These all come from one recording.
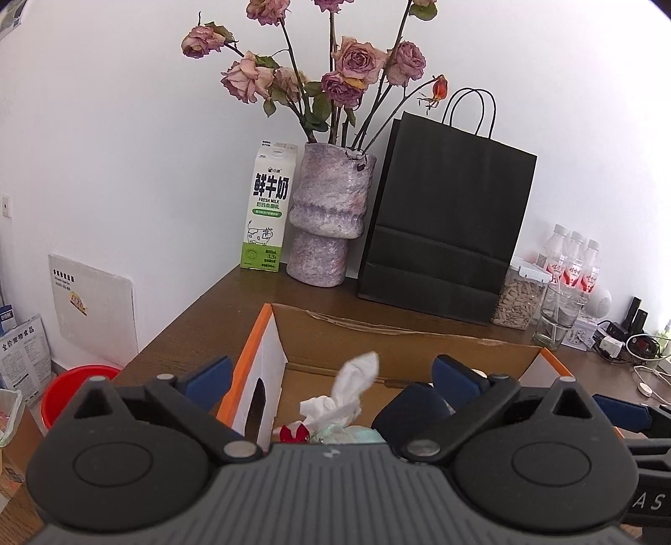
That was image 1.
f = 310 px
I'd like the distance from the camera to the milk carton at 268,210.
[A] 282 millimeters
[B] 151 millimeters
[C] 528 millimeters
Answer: C
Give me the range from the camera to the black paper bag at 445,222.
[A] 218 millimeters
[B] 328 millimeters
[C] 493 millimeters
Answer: C
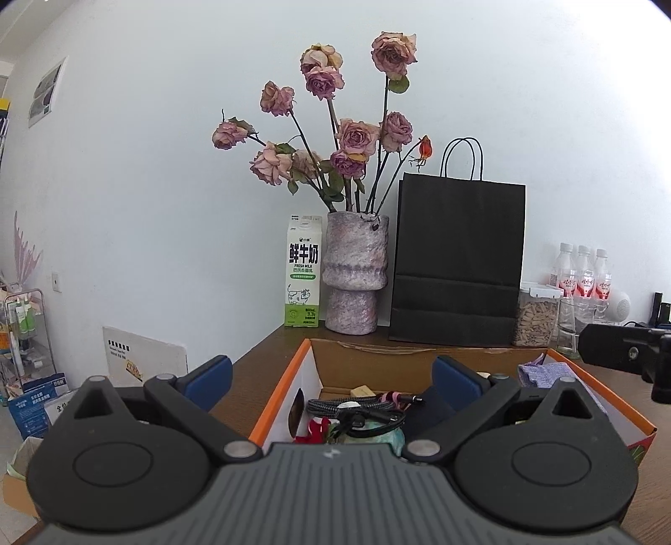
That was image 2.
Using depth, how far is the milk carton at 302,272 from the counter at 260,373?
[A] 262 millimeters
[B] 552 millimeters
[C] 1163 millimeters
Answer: A
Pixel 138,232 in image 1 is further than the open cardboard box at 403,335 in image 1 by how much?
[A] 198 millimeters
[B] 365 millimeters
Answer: B
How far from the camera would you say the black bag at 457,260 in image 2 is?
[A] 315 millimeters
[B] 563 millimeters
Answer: B
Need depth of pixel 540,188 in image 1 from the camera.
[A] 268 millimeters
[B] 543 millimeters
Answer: B
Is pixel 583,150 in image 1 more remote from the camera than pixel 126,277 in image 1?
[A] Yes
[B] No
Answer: B
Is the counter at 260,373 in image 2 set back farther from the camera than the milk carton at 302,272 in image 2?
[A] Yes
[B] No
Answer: B
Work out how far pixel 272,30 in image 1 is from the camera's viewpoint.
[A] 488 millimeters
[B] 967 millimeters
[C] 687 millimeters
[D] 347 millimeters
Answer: A
